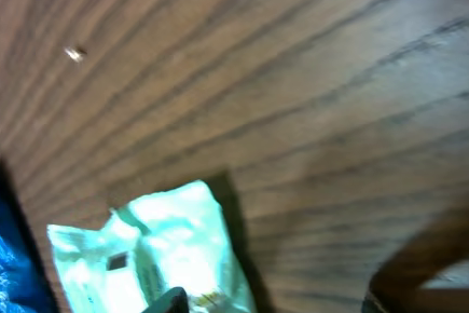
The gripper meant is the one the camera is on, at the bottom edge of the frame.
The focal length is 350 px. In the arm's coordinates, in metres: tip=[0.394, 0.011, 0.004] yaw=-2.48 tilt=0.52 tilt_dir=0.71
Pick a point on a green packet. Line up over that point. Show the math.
Green packet: at (159, 249)
Where the gripper would land: (301, 270)
Offset right in the image: about -0.052 m
Offset up in the image: about -0.005 m, after correcting for the viewing angle (in raw pixels, the point is above the landing spot)
Image right, in the arm's axes = (cos(yaw), sin(yaw)) = (cos(-2.48), sin(-2.48)) = (-0.789, -0.614)
Image up, in the arm's axes = (-sin(yaw), cos(yaw)) = (0.614, -0.789)
Move = offset right * image right + offset up * image up = -0.052 * (-0.789, -0.614) + (-0.005) * (0.614, -0.789) = (0.038, 0.036) m
New position = tip + move = (0.394, 0.011) + (0.038, 0.036) = (0.432, 0.047) m
Distance to move = sqrt(0.038^2 + 0.036^2) = 0.052 m
Already lined up (within 0.02 m)? 0.052 >= 0.02, so no
